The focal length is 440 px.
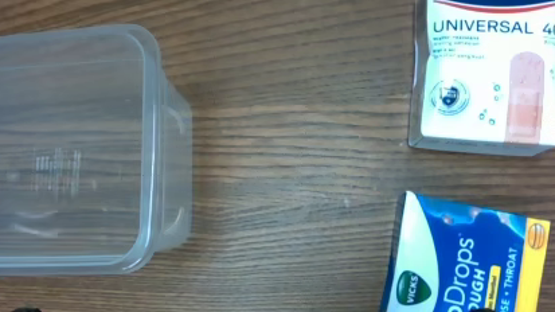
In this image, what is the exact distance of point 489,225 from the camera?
0.26 metres

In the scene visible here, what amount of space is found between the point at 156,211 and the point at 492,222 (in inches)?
7.50

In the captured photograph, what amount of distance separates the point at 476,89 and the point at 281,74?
0.423 feet

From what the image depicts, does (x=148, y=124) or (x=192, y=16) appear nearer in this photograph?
(x=148, y=124)

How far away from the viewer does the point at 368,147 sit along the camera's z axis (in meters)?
0.30

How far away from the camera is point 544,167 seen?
28.9cm

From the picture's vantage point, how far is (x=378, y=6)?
0.32m

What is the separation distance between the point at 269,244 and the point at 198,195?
62 mm

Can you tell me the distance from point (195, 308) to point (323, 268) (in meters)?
0.09

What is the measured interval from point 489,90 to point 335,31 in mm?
114

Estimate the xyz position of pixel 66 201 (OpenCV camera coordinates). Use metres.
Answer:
(-0.163, 0.035, 0.324)

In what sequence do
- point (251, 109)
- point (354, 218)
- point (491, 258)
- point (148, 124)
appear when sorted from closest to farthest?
point (148, 124) → point (491, 258) → point (354, 218) → point (251, 109)

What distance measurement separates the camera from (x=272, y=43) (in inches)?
12.88

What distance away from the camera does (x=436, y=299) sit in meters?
0.25

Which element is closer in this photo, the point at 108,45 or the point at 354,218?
the point at 108,45

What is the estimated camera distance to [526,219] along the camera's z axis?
0.26 m

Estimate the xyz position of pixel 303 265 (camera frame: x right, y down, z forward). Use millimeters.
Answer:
(17, 75, 296)

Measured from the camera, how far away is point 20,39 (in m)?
0.24

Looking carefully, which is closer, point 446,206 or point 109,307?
point 446,206

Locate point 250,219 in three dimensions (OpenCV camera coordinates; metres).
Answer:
(-0.019, 0.045, 0.306)

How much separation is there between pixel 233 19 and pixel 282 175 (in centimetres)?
12.6

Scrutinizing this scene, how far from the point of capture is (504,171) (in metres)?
0.29

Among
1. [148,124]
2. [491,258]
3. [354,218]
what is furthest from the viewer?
[354,218]
